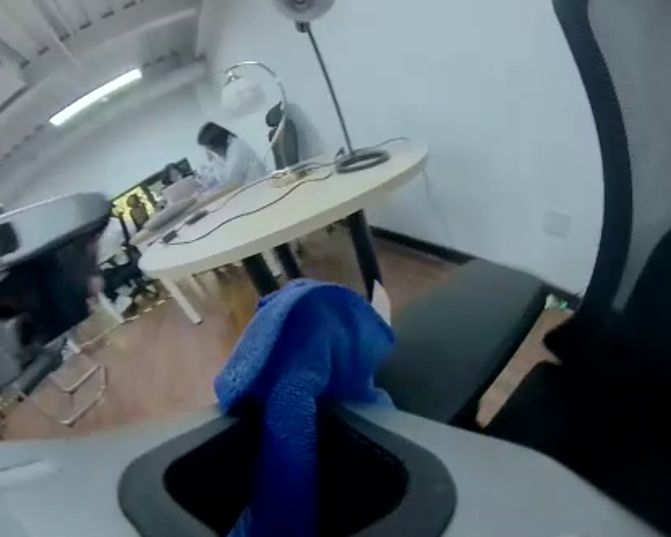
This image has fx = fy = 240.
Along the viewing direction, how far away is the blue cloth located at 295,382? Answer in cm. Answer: 8.9
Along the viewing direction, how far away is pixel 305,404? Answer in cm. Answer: 8.7
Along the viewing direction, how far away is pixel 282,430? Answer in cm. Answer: 8.3
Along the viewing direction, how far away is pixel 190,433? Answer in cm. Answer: 5.8
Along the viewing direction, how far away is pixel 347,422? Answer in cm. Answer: 7.8
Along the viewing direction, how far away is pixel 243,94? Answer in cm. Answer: 55.2
